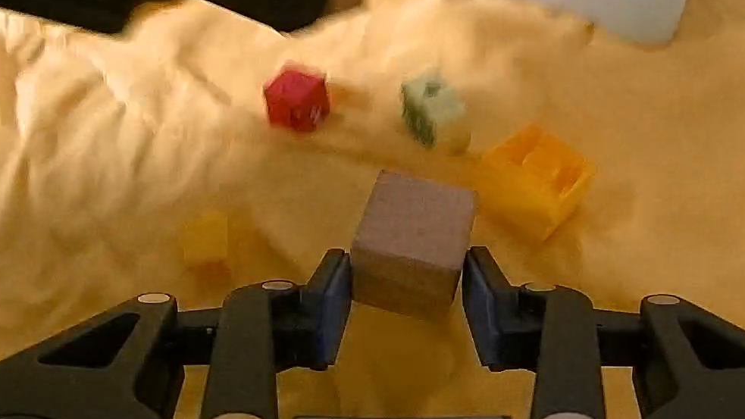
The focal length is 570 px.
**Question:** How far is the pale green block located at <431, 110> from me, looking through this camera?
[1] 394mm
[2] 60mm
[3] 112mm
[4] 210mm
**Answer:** [4]

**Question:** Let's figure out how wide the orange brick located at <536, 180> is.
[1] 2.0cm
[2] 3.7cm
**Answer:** [2]

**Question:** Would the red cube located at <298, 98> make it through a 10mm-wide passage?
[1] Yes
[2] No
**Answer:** [2]

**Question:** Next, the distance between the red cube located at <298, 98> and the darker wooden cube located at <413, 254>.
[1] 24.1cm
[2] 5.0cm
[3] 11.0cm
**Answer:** [3]

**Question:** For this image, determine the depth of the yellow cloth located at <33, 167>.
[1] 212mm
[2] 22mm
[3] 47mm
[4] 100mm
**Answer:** [1]

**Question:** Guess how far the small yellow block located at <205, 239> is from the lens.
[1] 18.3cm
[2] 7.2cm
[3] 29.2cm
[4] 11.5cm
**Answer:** [1]

